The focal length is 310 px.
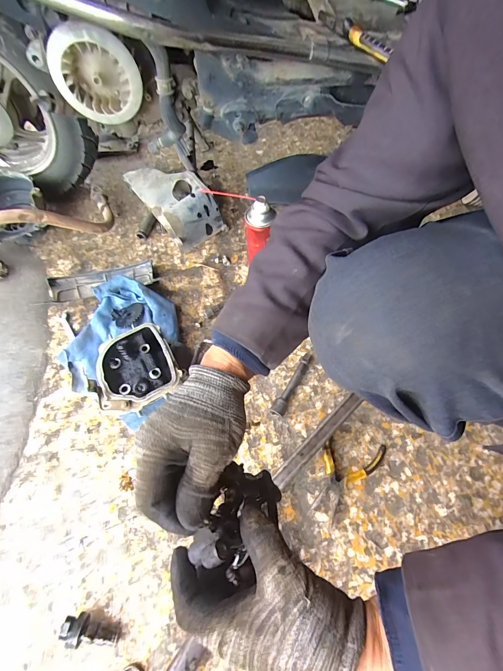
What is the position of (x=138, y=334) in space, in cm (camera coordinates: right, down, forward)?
(-19.9, -0.1, 54.3)

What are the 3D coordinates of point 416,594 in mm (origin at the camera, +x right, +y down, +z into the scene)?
(110, 172, 205)

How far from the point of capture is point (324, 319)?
0.219 m

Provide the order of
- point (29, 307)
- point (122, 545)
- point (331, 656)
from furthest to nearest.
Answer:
point (29, 307)
point (122, 545)
point (331, 656)

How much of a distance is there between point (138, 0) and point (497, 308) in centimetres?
46.2

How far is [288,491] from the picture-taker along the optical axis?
48.1cm

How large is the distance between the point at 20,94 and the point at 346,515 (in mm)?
979

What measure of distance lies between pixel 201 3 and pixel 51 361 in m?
0.596

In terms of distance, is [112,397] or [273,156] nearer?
[112,397]

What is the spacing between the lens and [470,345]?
17.3 cm

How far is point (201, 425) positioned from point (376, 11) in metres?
0.752

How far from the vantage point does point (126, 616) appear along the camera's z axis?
1.374 ft

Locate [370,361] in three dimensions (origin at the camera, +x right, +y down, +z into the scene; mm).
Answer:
(72, 15, 185)

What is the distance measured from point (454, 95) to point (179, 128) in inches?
18.92

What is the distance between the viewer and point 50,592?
1.420ft

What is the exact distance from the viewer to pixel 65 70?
1.501ft

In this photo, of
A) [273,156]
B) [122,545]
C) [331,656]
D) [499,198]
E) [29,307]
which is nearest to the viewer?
[499,198]

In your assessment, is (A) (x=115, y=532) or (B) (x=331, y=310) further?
(A) (x=115, y=532)

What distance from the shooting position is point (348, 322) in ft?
0.652

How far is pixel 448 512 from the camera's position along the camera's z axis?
46.3 centimetres

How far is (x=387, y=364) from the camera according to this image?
0.586 ft

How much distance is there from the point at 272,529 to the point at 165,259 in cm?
60.3

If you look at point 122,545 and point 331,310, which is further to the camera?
point 122,545
